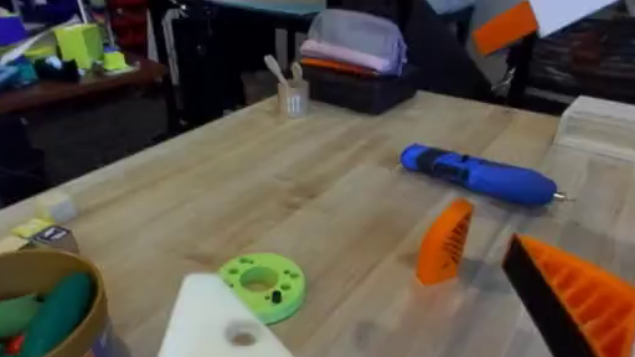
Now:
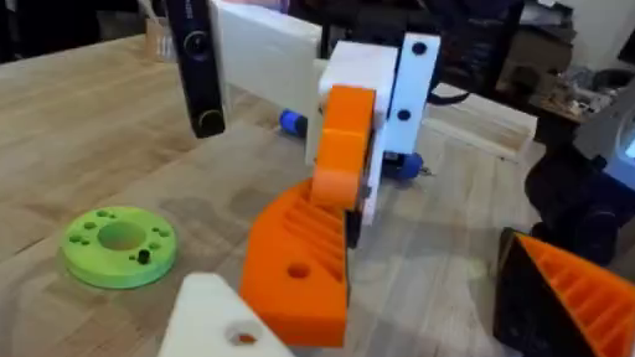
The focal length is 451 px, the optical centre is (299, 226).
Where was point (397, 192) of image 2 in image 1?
[528, 221]
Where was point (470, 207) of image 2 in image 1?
[621, 230]
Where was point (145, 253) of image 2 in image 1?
[278, 293]
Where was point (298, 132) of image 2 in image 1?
[420, 167]
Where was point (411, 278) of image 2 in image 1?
hidden
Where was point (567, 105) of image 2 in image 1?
out of view
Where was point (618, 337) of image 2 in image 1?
on the gripper
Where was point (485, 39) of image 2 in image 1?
out of view
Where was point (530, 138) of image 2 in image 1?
out of view
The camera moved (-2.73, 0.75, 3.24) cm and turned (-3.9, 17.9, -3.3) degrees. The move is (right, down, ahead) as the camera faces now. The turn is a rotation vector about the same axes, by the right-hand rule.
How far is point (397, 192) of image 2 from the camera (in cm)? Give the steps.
Same point in image 1: (528, 221)
Lens distortion: small
Without the rotation = (528, 221) rotated by (3.9, -17.9, 3.3) degrees = (372, 200)
Shift in x = 372 - 397 = -25 px
Pixels from centre = 372 - 299 = 73 px
Depth = (focal length * move right - pixels from centre * move ahead) / shift = (451 * (-2.73) - 73 * 3.24) / (-25) = (-1231.23 - 236.52) / (-25) = -1467.75 / (-25) = 58.7 cm
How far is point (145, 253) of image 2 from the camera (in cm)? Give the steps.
Same point in image 1: (278, 293)
Lens distortion: small
Without the rotation = (278, 293) rotated by (3.9, -17.9, 3.3) degrees = (127, 259)
Shift in x = 127 - 145 = -18 px
Pixels from centre = 127 - 299 = -172 px
Depth = (focal length * move right - pixels from centre * move ahead) / shift = (451 * (-2.73) - (-172) * 3.24) / (-18) = (-1231.23 - (-557.28)) / (-18) = -673.95 / (-18) = 37.4 cm
